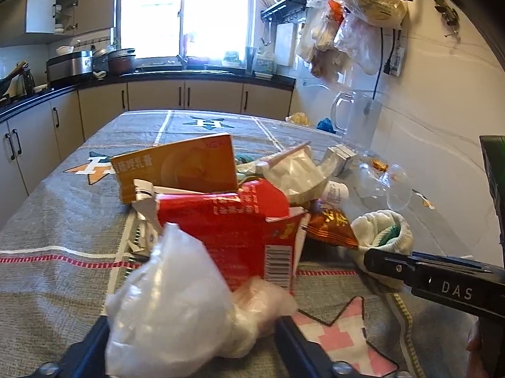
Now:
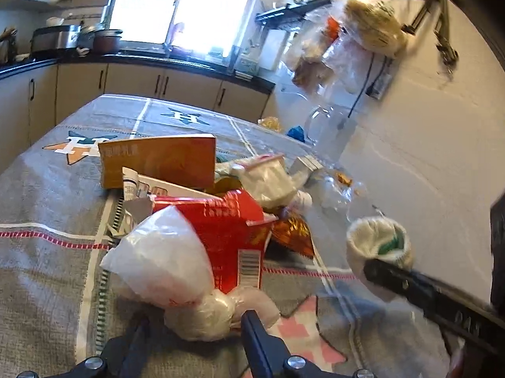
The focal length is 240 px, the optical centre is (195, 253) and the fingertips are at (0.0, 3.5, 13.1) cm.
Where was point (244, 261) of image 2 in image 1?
[272, 259]
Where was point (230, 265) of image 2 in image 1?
[256, 265]
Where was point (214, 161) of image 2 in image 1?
[234, 162]
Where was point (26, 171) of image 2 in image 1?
[47, 196]
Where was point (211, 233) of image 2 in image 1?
[228, 232]
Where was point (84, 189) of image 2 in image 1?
[106, 207]
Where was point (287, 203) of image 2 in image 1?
[319, 195]
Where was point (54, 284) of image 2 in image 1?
[72, 306]
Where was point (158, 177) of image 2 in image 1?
[177, 186]
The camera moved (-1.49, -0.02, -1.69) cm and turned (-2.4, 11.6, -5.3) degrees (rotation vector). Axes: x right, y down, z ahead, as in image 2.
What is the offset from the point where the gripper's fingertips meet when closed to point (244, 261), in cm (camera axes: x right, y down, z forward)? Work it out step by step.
In image 1: (272, 259)
Lens distortion: too large to triangulate
Depth ≈ 14.4 cm
Right of the camera = (x - centre x) · depth / focal length = (244 - 195) · 14.4 / 240 = 2.9 cm
Down from the camera = (y - centre y) · depth / focal length = (261 - 253) · 14.4 / 240 = 0.5 cm
Offset = (right, down, depth) - fingertips = (2.9, 0.5, 14.4) - (0.0, 3.5, 13.1) = (2.9, -3.0, 1.3) cm
If I closed now, would that point be between the fingertips? no
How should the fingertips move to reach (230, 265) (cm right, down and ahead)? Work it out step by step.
In image 1: (256, 265)
Lens distortion: small
With the camera's turn undone = (256, 265) rotated by (2.4, -11.6, 5.3) degrees = (205, 258)
Shift in x = 205 - 230 = -25 px
Pixels from centre = 205 - 195 = 10 px
Depth = (focal length · move right - pixels from centre · move ahead) / shift = (240 · (-1.49) - 10 · (-1.69)) / (-25) = (-357.6 - (-16.9)) / (-25) = -340.7 / (-25) = 13.6 cm
Right of the camera = (x - centre x) · depth / focal length = (230 - 195) · 13.6 / 240 = 2.0 cm
Down from the camera = (y - centre y) · depth / focal length = (265 - 253) · 13.6 / 240 = 0.7 cm
Offset = (right, down, depth) - fingertips = (2.0, 0.7, 13.6) - (0.0, 3.5, 13.1) = (2.0, -2.8, 0.5) cm
If I closed now, would that point be between the fingertips? no
